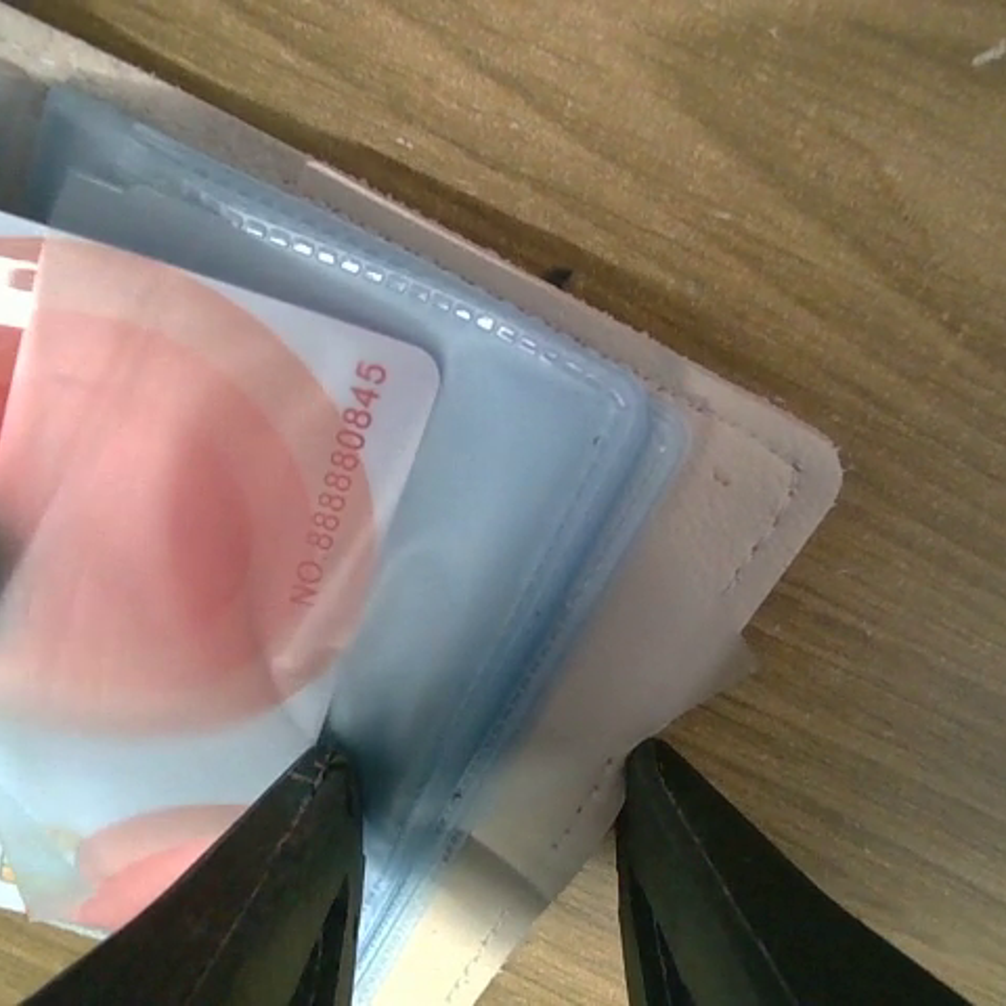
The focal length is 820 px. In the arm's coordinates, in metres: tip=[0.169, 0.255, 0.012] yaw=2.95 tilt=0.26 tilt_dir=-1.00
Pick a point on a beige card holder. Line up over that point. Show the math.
Beige card holder: pixel (759, 483)
Going straight down, the gripper lands at: (489, 788)
Error right in the picture ≈ 0.027 m
Error up in the picture ≈ 0.038 m
Picture right, in the arm's axes = (cos(yaw), sin(yaw)) = (cos(2.95), sin(2.95)) = (-0.982, 0.190)
Picture up, in the arm's axes = (-sin(yaw), cos(yaw)) = (-0.190, -0.982)
Move = error right × picture right + error up × picture up = 0.027 × (-0.982, 0.190) + 0.038 × (-0.190, -0.982) = (-0.034, -0.032) m
Goal = tip + move = (0.169, 0.255) + (-0.034, -0.032) = (0.135, 0.223) m
Length of the move = √((-0.034)² + (-0.032)²) = 0.047 m
Lined up before the move (within 0.02 m)? 0.047 ≥ 0.02, so no
